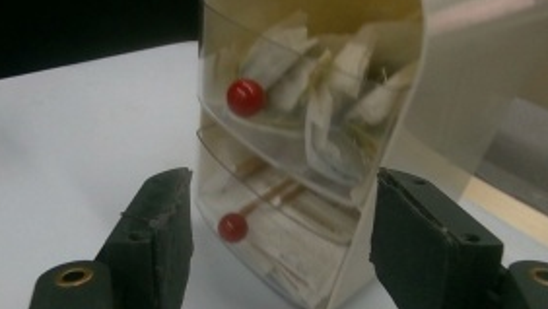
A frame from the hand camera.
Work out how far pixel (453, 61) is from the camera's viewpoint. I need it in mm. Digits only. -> 166
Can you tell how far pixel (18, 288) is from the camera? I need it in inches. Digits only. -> 9.6
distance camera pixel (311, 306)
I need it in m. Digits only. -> 0.237
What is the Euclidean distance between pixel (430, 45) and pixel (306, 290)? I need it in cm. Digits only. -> 14.7
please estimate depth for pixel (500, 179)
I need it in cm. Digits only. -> 162.6
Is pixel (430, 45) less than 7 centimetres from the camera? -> nope
